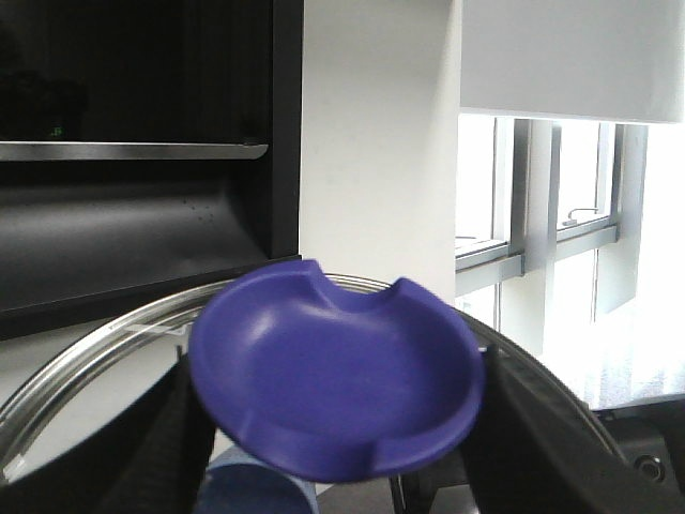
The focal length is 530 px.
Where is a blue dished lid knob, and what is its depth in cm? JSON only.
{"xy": [338, 384], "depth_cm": 11.0}
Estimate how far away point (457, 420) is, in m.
0.097
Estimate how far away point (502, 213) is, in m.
1.672
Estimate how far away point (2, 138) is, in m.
0.362
